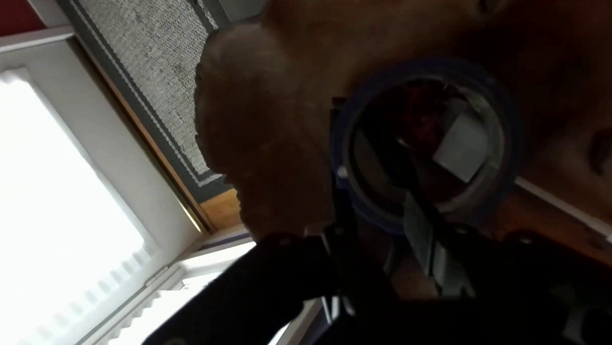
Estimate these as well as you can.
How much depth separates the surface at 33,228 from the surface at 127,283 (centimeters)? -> Around 18.6 centimetres
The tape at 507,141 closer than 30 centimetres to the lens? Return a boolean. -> True
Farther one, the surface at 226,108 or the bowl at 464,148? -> The surface at 226,108
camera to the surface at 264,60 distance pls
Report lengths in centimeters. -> Around 24.6 centimetres
